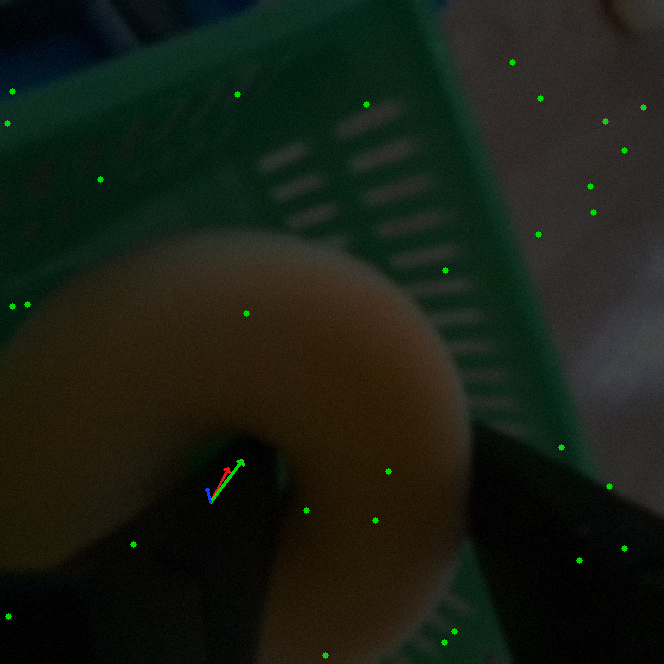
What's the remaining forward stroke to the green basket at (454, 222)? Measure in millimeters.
29 mm or so.
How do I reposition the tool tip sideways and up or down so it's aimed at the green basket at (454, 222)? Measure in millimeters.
Move the gripper 20 mm to the right and 36 mm up.
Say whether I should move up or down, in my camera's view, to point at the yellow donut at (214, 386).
That's a move up.
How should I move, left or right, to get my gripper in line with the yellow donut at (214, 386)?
It's left for the yellow donut at (214, 386).
